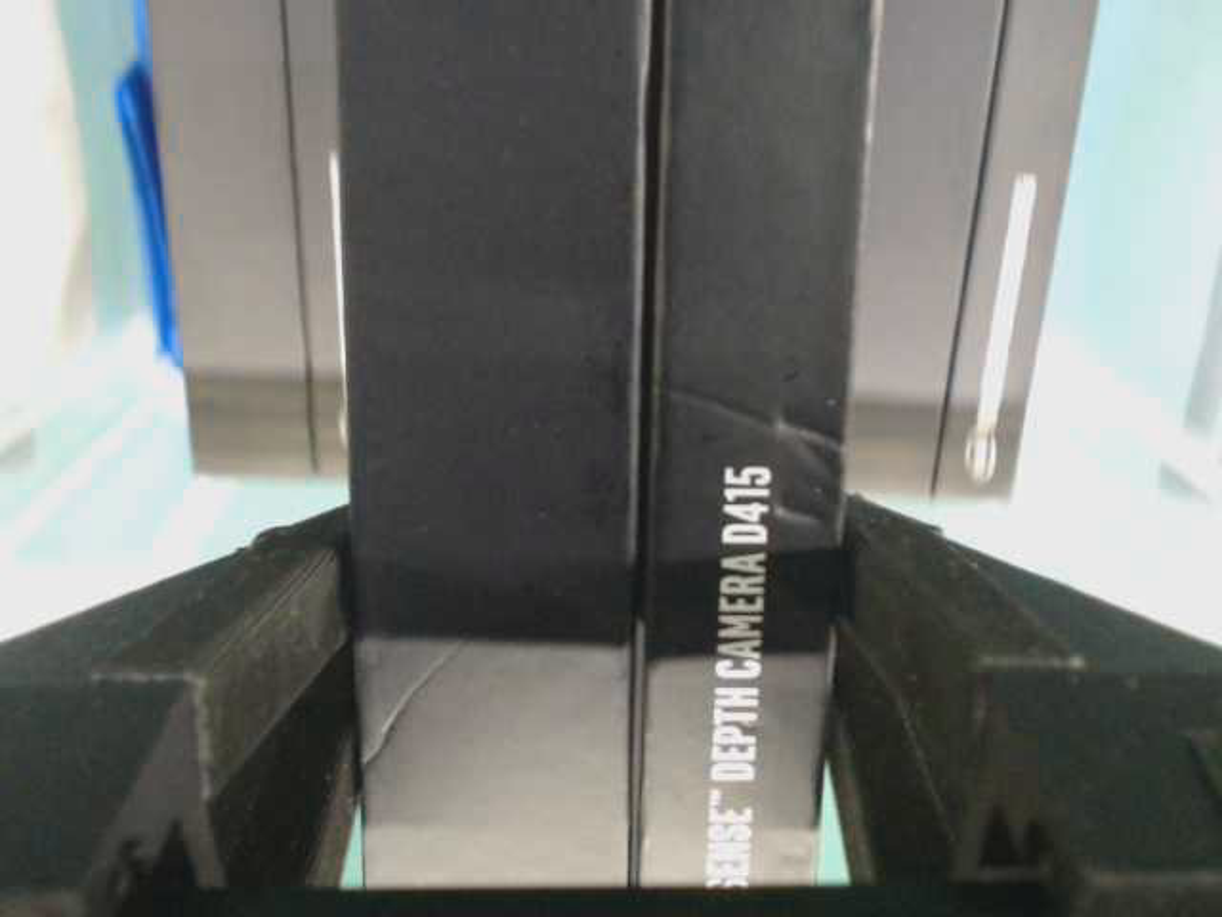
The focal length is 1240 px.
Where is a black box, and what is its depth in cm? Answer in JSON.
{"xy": [493, 115], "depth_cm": 11.4}
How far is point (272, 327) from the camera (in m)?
0.306
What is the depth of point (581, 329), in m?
0.120
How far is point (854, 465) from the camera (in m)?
0.318
